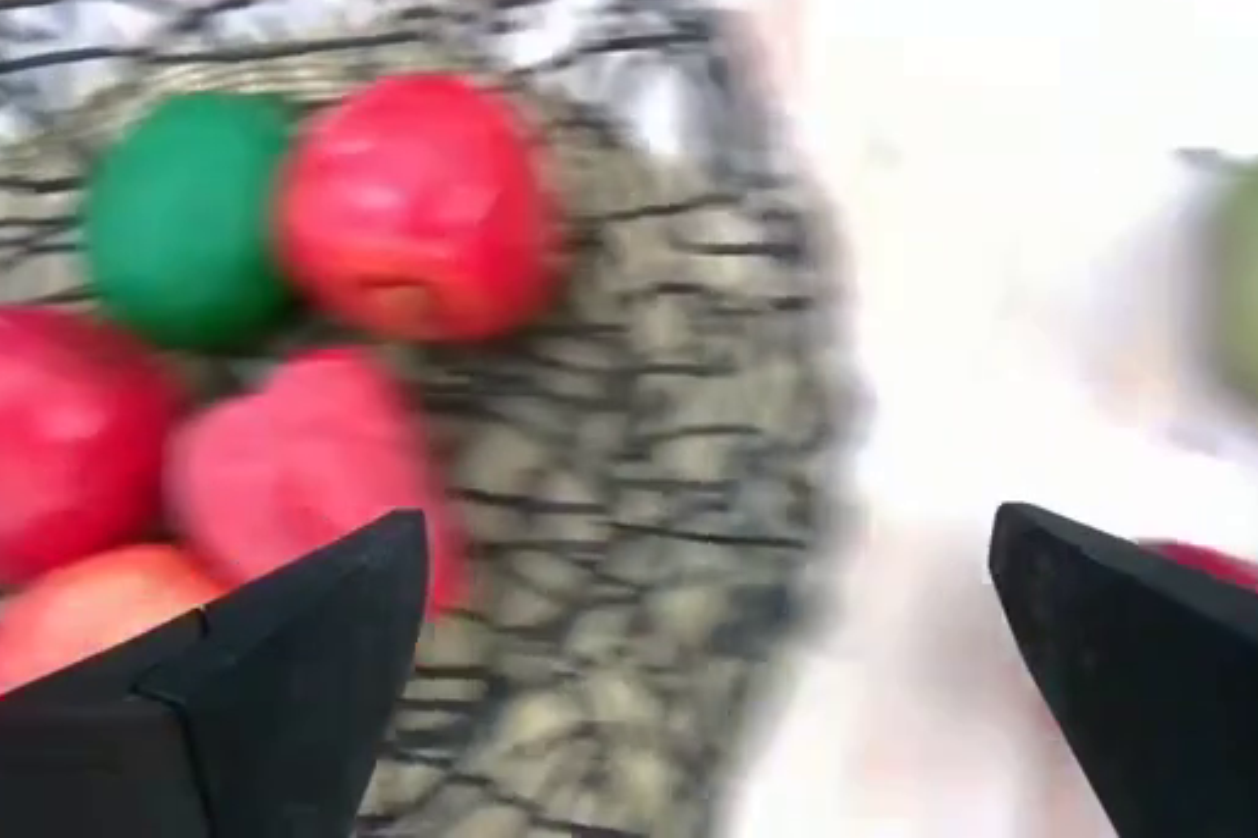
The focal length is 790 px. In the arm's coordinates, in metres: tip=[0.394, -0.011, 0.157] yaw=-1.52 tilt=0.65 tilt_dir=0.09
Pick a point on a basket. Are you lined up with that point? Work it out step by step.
Basket: pixel (655, 568)
Spot straight below the gripper: (685, 604)
Gap right in the picture ≈ -0.010 m
Gap up in the picture ≈ 0.012 m
Picture right, in the arm's axes = (cos(yaw), sin(yaw)) = (cos(-1.52), sin(-1.52)) = (0.051, -0.999)
Picture up, in the arm's axes = (-sin(yaw), cos(yaw)) = (0.999, 0.051)
Move = gap right × picture right + gap up × picture up = -0.010 × (0.051, -0.999) + 0.012 × (0.999, 0.051) = (0.011, 0.011) m
New position = tip + move = (0.394, -0.011) + (0.011, 0.011) = (0.405, 0.000) m
Length of the move = √(0.011² + 0.011²) = 0.016 m
Lined up (within 0.02 m)? 0.016 < 0.02, so yes
